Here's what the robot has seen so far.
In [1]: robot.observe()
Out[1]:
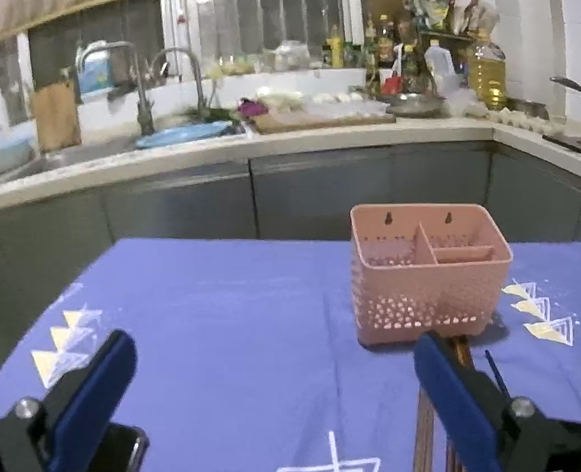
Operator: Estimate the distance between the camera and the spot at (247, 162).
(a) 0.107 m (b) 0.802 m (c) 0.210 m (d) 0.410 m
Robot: b
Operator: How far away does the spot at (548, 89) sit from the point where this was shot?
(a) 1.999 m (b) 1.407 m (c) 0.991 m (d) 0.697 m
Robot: c
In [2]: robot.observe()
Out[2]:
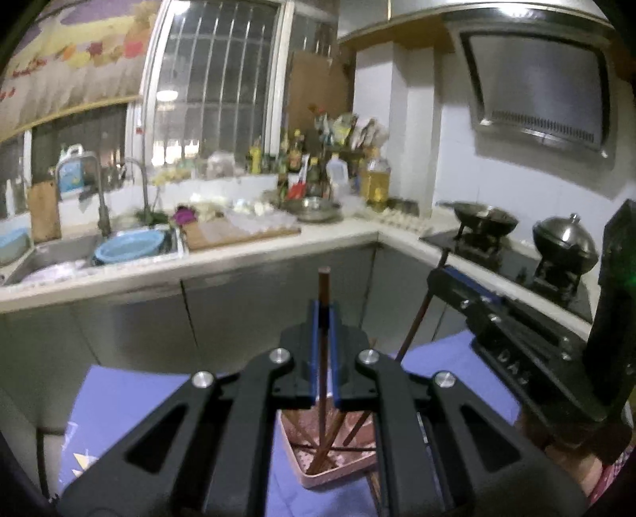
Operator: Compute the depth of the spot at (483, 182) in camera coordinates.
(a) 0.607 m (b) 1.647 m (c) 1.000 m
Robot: c
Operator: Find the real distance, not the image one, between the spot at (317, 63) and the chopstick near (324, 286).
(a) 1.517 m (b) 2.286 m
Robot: a
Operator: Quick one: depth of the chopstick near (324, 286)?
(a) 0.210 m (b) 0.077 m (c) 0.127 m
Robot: c
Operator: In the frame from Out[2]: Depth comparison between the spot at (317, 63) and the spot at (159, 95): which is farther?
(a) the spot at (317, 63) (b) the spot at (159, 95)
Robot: a
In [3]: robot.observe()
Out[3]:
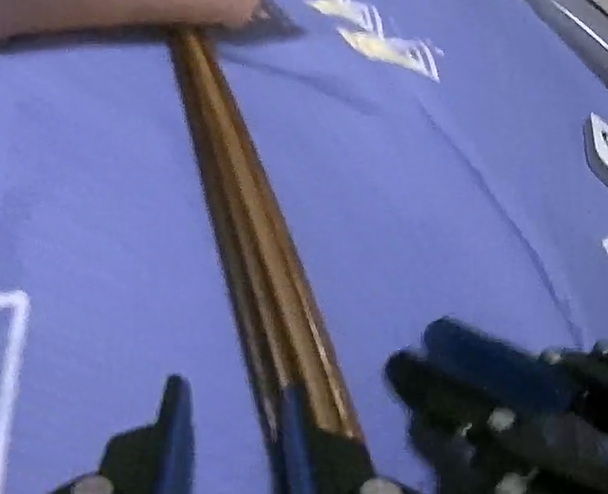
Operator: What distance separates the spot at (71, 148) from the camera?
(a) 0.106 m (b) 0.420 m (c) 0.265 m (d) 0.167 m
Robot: d
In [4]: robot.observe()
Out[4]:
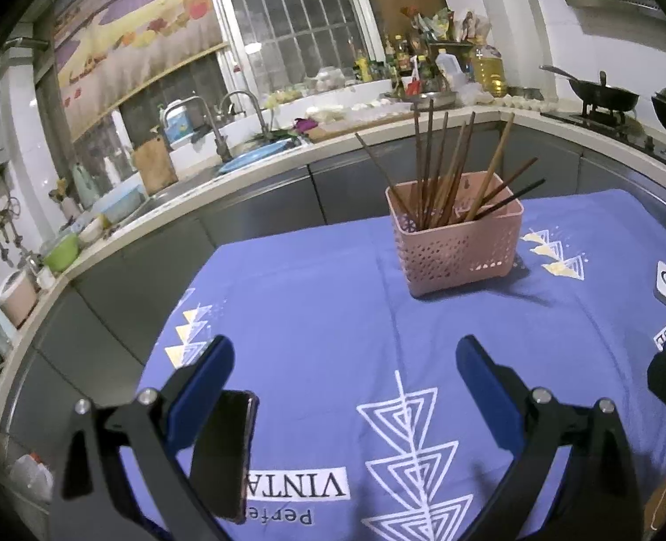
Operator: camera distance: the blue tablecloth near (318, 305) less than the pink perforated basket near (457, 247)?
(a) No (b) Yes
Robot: a
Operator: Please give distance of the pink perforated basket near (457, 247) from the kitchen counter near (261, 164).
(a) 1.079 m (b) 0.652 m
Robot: b
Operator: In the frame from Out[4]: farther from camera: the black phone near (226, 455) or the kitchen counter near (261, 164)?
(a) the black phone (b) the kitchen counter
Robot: b
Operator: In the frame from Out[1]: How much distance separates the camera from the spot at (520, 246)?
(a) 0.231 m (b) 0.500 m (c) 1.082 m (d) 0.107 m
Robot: b
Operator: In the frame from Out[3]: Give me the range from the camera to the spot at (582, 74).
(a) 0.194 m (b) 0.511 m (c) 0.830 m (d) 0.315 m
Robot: b
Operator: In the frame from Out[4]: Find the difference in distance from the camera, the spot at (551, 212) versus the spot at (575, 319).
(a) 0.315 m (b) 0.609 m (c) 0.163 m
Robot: c
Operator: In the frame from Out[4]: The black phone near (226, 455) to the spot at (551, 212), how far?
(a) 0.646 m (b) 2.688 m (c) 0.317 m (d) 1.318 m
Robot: a
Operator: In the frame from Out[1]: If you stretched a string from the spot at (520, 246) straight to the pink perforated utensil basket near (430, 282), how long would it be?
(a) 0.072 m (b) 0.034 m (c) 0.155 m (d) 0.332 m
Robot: d
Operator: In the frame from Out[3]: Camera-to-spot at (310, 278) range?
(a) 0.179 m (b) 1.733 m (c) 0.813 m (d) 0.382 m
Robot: a
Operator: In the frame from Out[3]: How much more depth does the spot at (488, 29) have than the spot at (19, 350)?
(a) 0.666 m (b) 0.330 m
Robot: b
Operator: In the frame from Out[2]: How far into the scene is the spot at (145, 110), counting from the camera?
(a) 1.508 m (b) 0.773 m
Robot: b
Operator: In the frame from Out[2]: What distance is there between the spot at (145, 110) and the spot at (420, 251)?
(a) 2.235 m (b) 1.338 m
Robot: b
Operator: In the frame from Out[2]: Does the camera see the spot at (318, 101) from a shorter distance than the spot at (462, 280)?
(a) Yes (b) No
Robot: b
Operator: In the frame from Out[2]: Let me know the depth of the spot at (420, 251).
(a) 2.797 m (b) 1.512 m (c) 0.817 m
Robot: c
